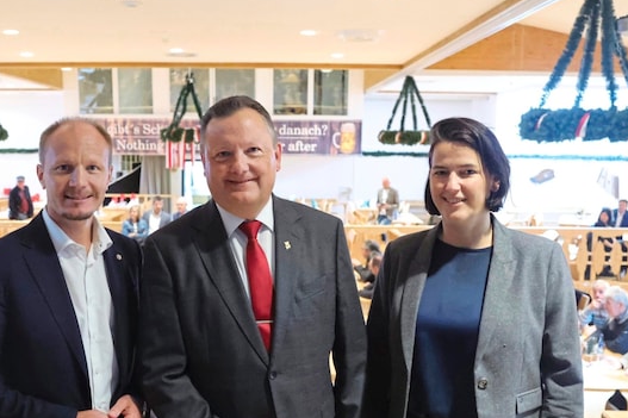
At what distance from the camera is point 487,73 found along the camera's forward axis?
8791 millimetres

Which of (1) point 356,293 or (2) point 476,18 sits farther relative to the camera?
(2) point 476,18

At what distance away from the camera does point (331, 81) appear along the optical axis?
15.2 meters

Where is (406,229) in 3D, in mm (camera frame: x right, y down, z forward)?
(1282, 283, 9247)

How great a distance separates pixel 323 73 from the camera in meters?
15.1

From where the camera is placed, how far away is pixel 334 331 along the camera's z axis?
170 cm

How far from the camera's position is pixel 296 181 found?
51.6ft

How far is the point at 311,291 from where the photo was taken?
1640 mm

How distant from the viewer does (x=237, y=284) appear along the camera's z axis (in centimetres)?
159

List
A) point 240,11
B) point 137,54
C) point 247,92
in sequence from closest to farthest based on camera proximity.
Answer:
point 240,11 → point 137,54 → point 247,92

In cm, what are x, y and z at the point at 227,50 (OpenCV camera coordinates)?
(-102, -185, 758)

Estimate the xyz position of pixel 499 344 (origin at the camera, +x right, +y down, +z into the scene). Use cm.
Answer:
(48, 35, 174)

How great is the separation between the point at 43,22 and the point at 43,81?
6.95 m

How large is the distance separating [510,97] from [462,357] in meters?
15.8

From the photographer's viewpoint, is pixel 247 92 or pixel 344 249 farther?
pixel 247 92

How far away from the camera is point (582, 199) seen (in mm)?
16830

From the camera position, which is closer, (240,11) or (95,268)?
(95,268)

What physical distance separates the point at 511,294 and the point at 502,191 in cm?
28

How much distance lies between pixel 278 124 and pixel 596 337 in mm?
10761

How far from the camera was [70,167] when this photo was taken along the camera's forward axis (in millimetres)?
1665

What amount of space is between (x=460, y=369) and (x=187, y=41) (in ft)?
18.8

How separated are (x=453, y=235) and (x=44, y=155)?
3.74 ft

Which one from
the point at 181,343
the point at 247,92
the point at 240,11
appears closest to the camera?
the point at 181,343
